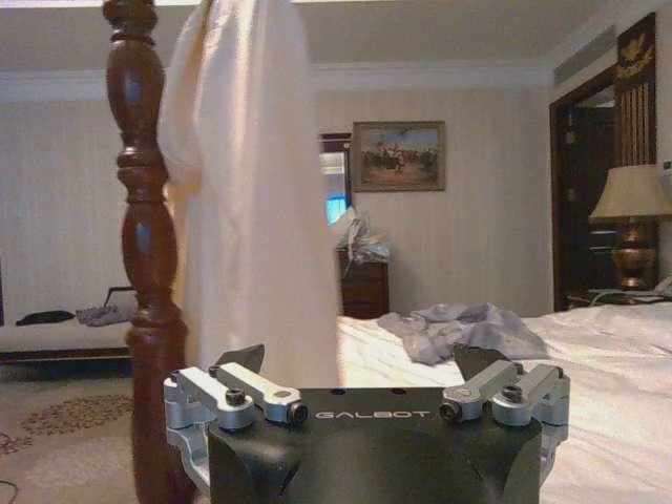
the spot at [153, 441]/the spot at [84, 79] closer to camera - The spot at [153, 441]
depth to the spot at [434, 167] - 3.71 meters
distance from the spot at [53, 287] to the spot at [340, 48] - 3.21 meters
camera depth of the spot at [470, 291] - 3.75 meters
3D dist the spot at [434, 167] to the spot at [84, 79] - 3.17 meters
